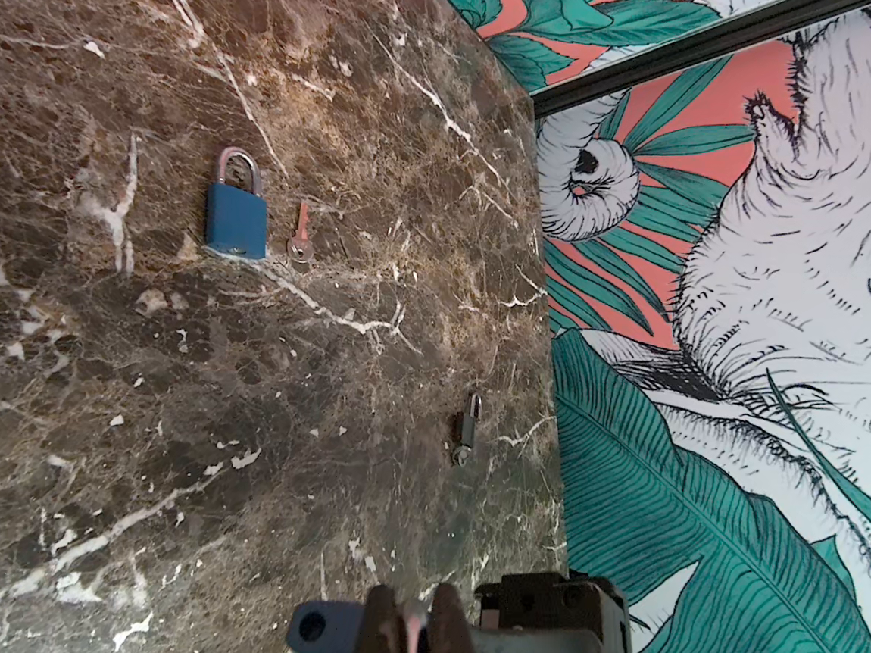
Input: Would turning the camera right reduce the error in centring the padlock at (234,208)?
Output: no
Input: If the camera rolled a half turn around its lens axis, which side of the image would the small key at (299,249) be on, left or right?
Output: right
